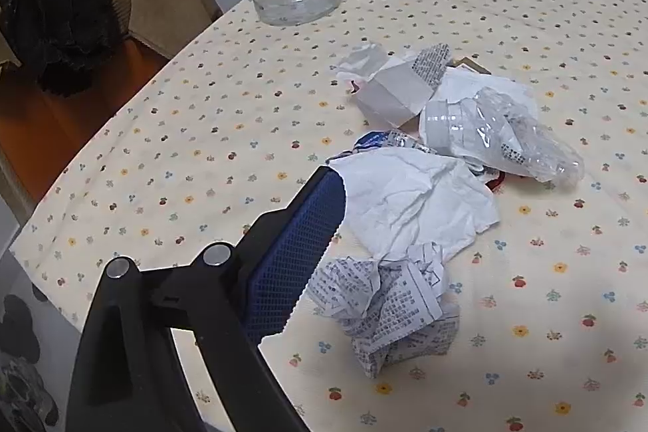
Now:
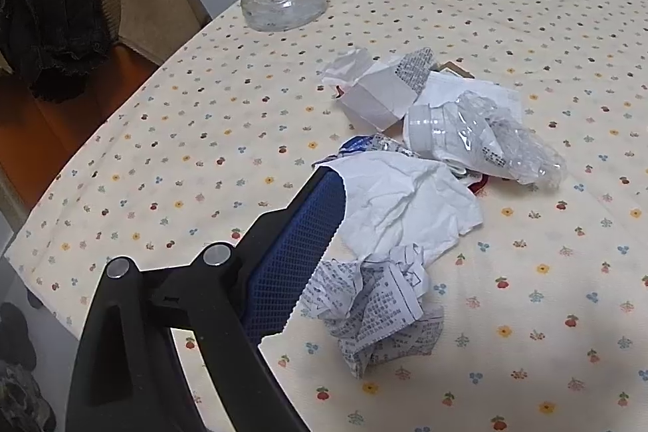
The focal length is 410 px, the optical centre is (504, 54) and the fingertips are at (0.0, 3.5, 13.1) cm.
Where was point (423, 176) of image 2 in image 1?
[440, 173]
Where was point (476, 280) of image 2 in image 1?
[492, 278]
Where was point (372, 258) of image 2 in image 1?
[389, 257]
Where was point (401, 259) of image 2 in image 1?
[420, 258]
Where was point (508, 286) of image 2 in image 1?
[525, 285]
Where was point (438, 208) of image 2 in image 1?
[455, 206]
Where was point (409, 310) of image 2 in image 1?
[427, 309]
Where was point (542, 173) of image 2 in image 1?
[561, 170]
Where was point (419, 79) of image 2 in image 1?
[435, 75]
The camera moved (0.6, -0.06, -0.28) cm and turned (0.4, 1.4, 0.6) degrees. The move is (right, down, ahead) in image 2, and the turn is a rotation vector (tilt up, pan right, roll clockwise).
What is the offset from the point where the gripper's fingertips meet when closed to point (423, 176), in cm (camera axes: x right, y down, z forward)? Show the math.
In image 1: (440, 173)
Lens distortion: small
Corrected for the turn = (440, 173) rotated by (-0.4, -1.4, -0.6) degrees = (431, 177)
Disparity in x = 431 - 423 = 8 px, too small to triangulate
Depth by eye ≈ 23.4 cm
Right of the camera ≈ -4.9 cm
Down from the camera ≈ 7.3 cm
Offset = (right, down, depth) - fingertips = (-4.9, 7.3, 23.4) - (0.0, 3.5, 13.1) = (-4.9, 3.8, 10.3) cm
Is that point where the fingertips would close? no
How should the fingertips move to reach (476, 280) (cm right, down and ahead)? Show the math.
In image 1: (492, 278)
Lens distortion: too large to triangulate
Depth by eye ≈ 21.2 cm
Right of the camera ≈ -1.7 cm
Down from the camera ≈ 13.1 cm
Offset = (right, down, depth) - fingertips = (-1.7, 13.1, 21.2) - (0.0, 3.5, 13.1) = (-1.7, 9.6, 8.1) cm
Is that point where the fingertips would close? no
